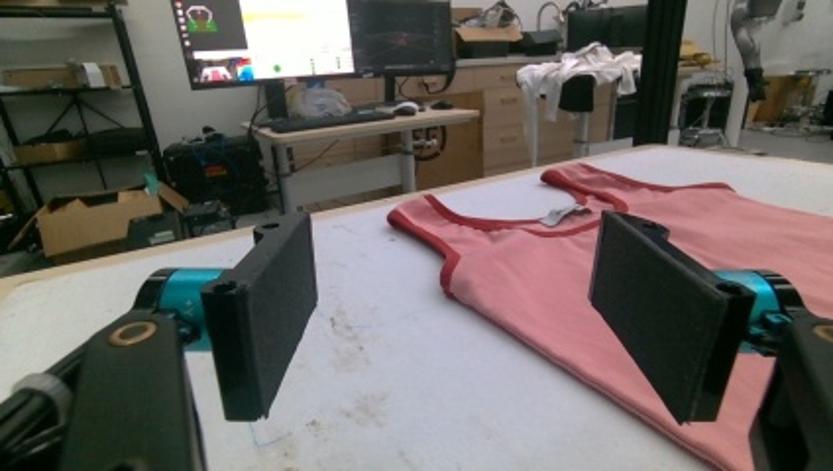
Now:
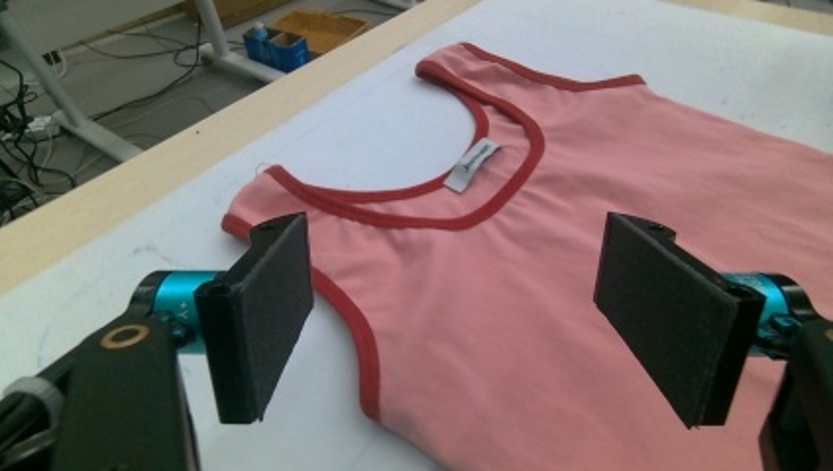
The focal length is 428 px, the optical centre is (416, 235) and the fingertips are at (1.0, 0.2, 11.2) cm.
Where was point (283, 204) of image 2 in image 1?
[427, 213]
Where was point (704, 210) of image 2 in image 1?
[761, 251]
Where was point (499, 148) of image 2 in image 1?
[588, 210]
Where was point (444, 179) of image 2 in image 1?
[540, 219]
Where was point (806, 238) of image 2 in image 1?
out of view
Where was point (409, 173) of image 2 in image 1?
[515, 215]
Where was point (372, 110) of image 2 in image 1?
[503, 192]
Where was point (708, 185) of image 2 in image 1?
[772, 239]
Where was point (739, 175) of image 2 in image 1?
[809, 237]
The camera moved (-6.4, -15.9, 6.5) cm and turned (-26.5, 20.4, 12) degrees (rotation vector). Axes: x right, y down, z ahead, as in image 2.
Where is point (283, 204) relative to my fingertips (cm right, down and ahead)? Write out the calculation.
Same point in image 1: (427, 213)
Lens distortion: small
Without the rotation = (427, 213) rotated by (26.5, -20.4, -12) degrees = (226, 0)
Disparity in y = 0 - 204 = -204 px
Pixels from centre = 0 - 235 = -235 px
Depth = (focal length * move down - pixels from centre * move ahead) / disparity = (428 * (-15.9) - (-235) * 6.5) / (-204) = (-6805.2 - (-1527.5)) / (-204) = -5277.7 / (-204) = 25.9 cm
Right of the camera = (x - centre x) * depth / focal length = (283 - 416) * 25.9 / 428 = -8.0 cm
Down from the camera = (y - centre y) * depth / focal length = (204 - 235) * 25.9 / 428 = -1.9 cm
Offset = (right, down, depth) - fingertips = (-8.0, -1.9, 25.9) - (1.0, 0.2, 11.2) = (-9.0, -2.1, 14.7) cm
Is that point where the fingertips would close? no
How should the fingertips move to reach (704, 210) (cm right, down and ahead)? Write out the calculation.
Same point in image 1: (761, 251)
Lens distortion: small
Without the rotation = (761, 251) rotated by (26.5, -20.4, -12) degrees = (559, 3)
Disparity in y = 3 - 210 = -207 px
Pixels from centre = 3 - 235 = -232 px
Depth = (focal length * move down - pixels from centre * move ahead) / disparity = (428 * (-15.9) - (-232) * 6.5) / (-207) = (-6805.2 - (-1508)) / (-207) = -5297.2 / (-207) = 25.6 cm
Right of the camera ≈ 17.4 cm
Down from the camera ≈ -1.5 cm
Offset = (right, down, depth) - fingertips = (17.4, -1.5, 25.6) - (1.0, 0.2, 11.2) = (16.4, -1.7, 14.4) cm
Is that point where the fingertips would close? no
